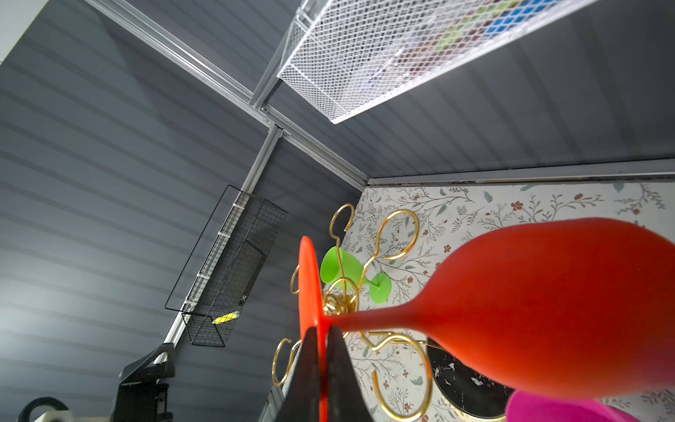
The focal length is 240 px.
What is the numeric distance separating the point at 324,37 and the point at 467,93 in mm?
264

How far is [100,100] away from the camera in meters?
0.58

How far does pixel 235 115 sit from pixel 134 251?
1.480 feet

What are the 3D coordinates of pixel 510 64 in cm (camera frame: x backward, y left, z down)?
(-30.7, -24.3, -17.2)

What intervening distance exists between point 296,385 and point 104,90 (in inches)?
31.96

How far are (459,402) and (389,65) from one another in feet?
1.51

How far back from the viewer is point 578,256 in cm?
9.3

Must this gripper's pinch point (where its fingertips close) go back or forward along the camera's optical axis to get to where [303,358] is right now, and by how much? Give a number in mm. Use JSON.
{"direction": "back", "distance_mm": 22}

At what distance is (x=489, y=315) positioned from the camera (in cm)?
9.8

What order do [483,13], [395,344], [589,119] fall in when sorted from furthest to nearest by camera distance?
[395,344], [589,119], [483,13]

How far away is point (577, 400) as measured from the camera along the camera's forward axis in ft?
0.33

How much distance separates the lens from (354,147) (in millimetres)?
732

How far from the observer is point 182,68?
657 mm

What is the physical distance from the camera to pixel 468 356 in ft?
0.34

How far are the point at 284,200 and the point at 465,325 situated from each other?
737 millimetres

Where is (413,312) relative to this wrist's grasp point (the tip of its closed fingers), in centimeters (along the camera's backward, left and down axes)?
(-1.5, -4.2, -0.4)

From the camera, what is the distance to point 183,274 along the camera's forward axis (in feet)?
2.24

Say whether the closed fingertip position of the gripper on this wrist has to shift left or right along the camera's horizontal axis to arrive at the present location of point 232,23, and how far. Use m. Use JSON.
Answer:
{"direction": "left", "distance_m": 0.183}

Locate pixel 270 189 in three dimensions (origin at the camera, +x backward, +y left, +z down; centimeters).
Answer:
(-78.4, 18.1, -5.2)

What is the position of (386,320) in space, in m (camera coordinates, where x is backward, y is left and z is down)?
(-0.106, -0.028, 0.048)

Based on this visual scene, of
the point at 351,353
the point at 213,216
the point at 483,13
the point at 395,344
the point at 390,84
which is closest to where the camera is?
the point at 483,13

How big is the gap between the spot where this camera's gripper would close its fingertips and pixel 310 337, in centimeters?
1.6

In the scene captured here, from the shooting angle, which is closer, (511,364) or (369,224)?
(511,364)

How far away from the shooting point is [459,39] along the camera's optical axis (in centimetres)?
19.0

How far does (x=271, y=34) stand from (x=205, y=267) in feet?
1.92

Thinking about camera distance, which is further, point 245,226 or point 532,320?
point 245,226

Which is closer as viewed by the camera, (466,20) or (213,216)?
(466,20)
